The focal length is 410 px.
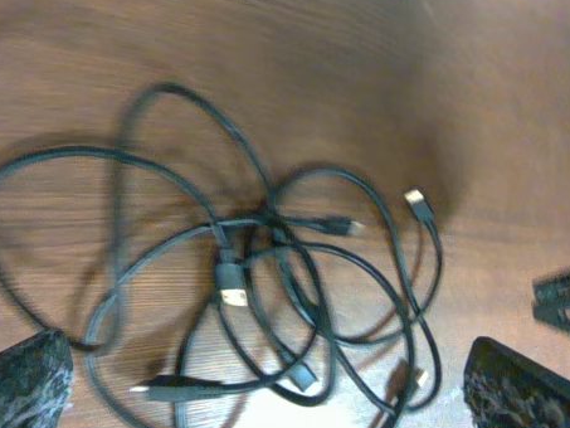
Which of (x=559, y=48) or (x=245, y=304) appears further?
(x=559, y=48)

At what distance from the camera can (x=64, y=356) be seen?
3.57 inches

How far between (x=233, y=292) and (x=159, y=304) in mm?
47

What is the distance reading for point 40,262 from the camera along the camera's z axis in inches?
8.87

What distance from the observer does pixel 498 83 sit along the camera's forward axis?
42.8 cm

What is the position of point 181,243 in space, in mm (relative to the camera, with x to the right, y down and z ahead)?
(-67, 19, 264)

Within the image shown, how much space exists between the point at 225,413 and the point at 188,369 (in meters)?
0.043

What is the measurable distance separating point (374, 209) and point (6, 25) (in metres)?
0.278

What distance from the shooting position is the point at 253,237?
0.946 feet

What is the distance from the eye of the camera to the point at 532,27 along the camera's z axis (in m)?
0.460

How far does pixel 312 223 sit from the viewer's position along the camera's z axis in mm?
312

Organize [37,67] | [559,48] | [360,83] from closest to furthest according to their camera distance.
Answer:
1. [37,67]
2. [360,83]
3. [559,48]

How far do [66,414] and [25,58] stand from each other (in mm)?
203

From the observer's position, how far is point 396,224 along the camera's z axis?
13.97 inches

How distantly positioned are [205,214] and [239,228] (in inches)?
1.02

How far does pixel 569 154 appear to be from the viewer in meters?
0.491

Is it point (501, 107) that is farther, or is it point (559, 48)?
point (559, 48)

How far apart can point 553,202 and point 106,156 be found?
476 mm

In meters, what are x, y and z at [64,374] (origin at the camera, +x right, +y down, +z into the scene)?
(-0.049, 0.036, 0.090)

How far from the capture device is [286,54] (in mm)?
304

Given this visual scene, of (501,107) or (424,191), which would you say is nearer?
(424,191)

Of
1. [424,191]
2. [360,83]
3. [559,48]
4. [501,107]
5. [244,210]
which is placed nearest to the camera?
[244,210]

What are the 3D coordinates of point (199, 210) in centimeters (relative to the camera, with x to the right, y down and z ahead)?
(-5.7, -0.2, 27.0)
